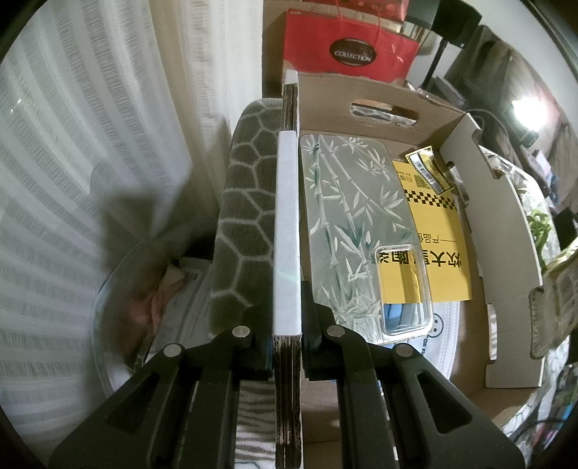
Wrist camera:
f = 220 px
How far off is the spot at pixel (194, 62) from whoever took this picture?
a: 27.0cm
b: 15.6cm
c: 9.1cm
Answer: b
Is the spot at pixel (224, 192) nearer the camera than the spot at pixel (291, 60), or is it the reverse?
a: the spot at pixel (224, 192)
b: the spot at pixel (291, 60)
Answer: a
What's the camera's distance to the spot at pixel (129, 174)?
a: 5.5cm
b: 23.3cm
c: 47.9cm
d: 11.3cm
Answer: b
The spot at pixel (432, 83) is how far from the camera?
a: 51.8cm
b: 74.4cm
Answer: b
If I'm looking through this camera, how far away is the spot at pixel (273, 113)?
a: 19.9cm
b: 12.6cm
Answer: a
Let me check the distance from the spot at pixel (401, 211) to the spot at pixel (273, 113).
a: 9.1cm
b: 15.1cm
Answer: b
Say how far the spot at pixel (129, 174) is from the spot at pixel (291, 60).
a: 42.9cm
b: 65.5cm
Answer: a
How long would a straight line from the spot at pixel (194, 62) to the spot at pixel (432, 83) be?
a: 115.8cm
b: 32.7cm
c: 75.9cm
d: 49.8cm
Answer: a
